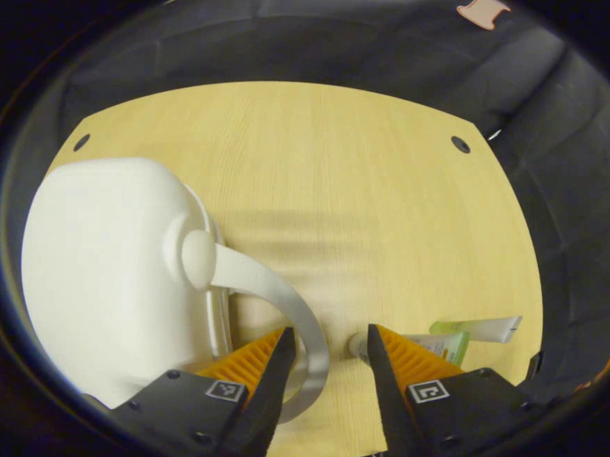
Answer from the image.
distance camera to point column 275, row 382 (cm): 8.4
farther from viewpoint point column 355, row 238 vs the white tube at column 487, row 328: point column 355, row 238
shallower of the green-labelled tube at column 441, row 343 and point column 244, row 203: green-labelled tube at column 441, row 343
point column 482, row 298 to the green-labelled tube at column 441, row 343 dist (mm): 271
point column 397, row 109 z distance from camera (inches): 16.6
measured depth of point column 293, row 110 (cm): 37.4
